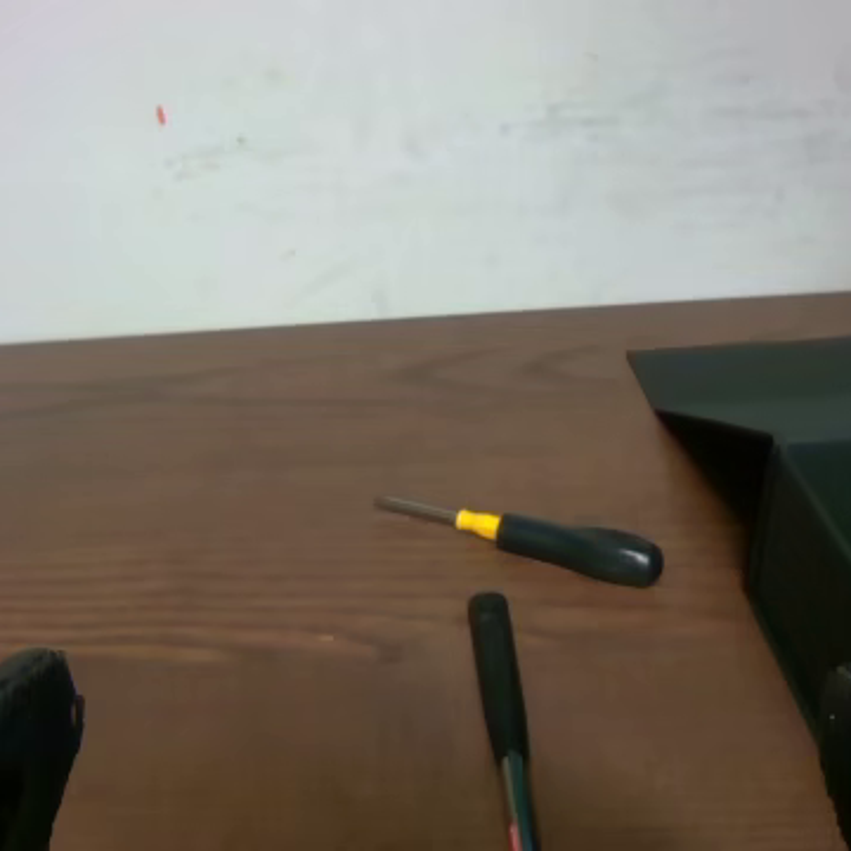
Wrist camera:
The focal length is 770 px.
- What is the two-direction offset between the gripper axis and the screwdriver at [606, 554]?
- 2.7 inches to the right; 5.2 inches down.
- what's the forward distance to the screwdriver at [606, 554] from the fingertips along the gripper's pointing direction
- 8.4 inches.
